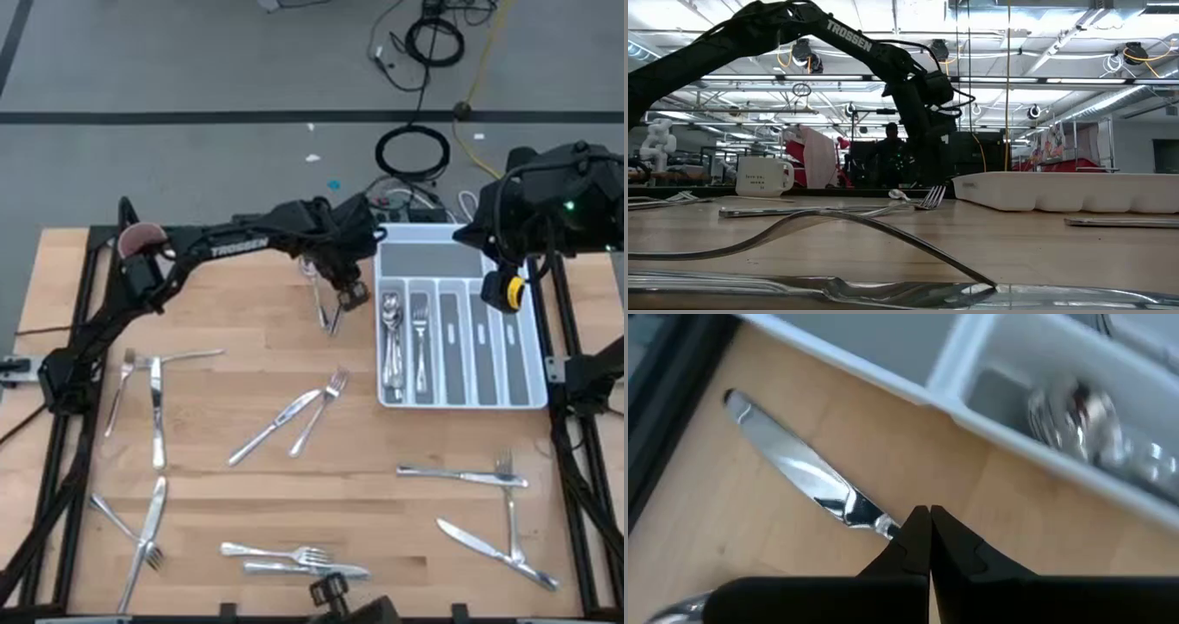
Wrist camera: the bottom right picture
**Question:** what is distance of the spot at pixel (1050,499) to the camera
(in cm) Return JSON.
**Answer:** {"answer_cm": 16.9}

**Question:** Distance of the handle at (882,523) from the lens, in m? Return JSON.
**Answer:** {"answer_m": 0.158}

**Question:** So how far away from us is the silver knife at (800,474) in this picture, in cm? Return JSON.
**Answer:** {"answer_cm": 15.7}

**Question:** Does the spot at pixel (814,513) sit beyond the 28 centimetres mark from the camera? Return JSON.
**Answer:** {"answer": false}

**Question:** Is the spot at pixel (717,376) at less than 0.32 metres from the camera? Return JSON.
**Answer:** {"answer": true}

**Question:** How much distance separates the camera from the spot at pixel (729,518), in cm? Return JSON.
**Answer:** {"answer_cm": 15.3}

